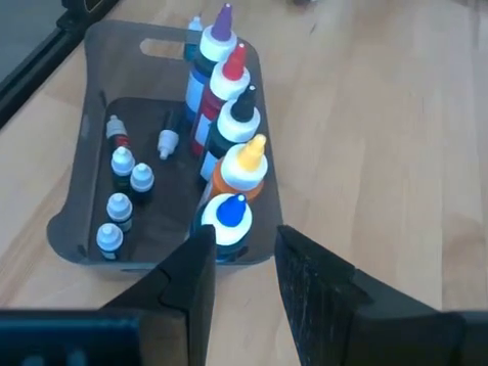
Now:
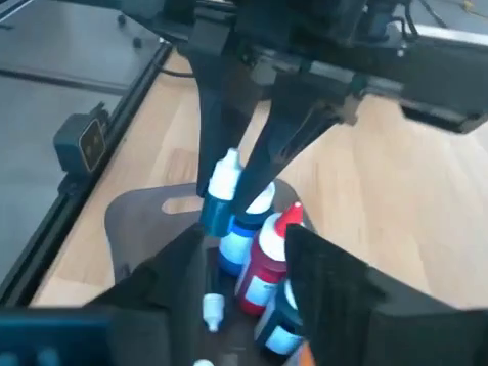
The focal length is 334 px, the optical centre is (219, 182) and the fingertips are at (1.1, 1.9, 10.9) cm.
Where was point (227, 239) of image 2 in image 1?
[191, 85]
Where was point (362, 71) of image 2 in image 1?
out of view
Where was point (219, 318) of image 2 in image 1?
[170, 150]
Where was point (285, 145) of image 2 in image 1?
out of view
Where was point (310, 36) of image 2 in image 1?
out of view
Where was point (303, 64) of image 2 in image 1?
out of view
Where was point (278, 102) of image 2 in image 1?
out of view
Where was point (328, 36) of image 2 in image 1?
out of view
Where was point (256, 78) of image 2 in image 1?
out of view
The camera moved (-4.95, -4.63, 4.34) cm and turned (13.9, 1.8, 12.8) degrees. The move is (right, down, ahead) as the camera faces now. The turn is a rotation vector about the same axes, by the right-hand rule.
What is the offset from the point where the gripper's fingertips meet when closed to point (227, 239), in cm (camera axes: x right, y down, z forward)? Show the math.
Same point in image 1: (191, 85)
Lens distortion: small
Corrected for the turn = (191, 85) rotated by (-13.9, -1.8, -12.8) degrees = (170, 177)
Shift in y = 177 − 239 = -62 px
Pixels from centre = 177 − 182 = -5 px
Depth = (focal length × move down − pixels from centre × move ahead) / shift = (334 × (-4.63) − (-5) × 4.34) / (-62) = (-1546.42 − (-21.7)) / (-62) = -1524.72 / (-62) = 24.6 cm
Right of the camera = (x − centre x) × depth / focal length = (227 − 219) × 24.6 / 334 = 0.6 cm
Down from the camera = (y − centre y) × depth / focal length = (239 − 182) × 24.6 / 334 = 4.2 cm
Offset = (right, down, depth) − fingertips = (0.6, 4.2, 24.6) − (1.1, 1.9, 10.9) = (-0.5, 2.3, 13.7) cm
Between the fingers? no
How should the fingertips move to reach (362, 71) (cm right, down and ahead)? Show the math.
Same point in image 1: out of view, so can't triangulate
Depth ≈ 13.4 cm
Right of the camera = (x − centre x) × depth / focal length = (362 − 219) × 13.4 / 334 = 5.7 cm
Down from the camera = (y − centre y) × depth / focal length = (71 − 182) × 13.4 / 334 = -4.5 cm
Offset = (right, down, depth) − fingertips = (5.7, -4.5, 13.4) − (1.1, 1.9, 10.9) = (4.6, -6.4, 2.5) cm
Between the fingers? no
